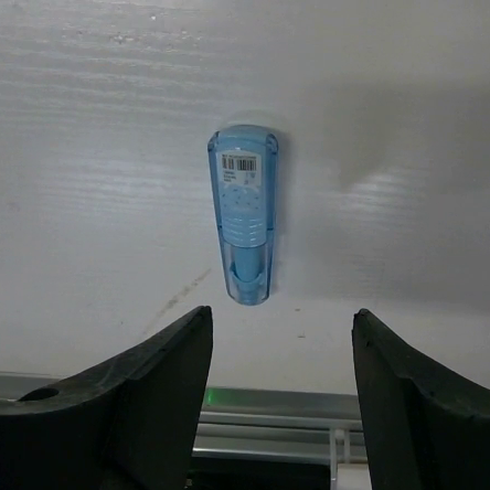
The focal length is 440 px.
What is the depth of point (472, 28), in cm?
14.6
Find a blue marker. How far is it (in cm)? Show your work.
Location: (245, 215)
Endpoints: (215, 215), (274, 215)
Apparent span = 274 - 215 = 59 px
Actual span ≈ 2.5 cm
Depth = focal length × actual span / apparent span = 440 × 2.5 / 59 = 18.6 cm
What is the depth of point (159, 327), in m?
0.237
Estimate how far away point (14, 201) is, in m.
0.198
